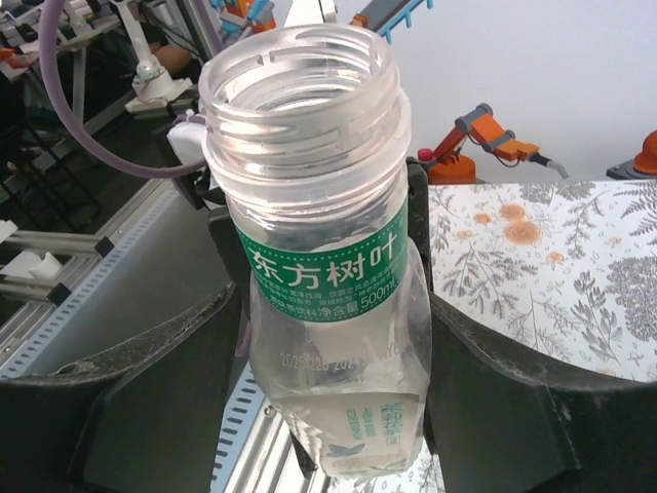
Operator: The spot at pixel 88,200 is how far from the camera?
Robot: approximately 2.884 m
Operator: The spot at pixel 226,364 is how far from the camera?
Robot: approximately 0.128 m
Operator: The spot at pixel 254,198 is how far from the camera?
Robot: approximately 0.086 m
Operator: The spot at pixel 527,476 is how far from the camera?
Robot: approximately 0.067 m
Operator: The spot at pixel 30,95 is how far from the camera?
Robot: approximately 2.554 m
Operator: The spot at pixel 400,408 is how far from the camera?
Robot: approximately 0.125 m
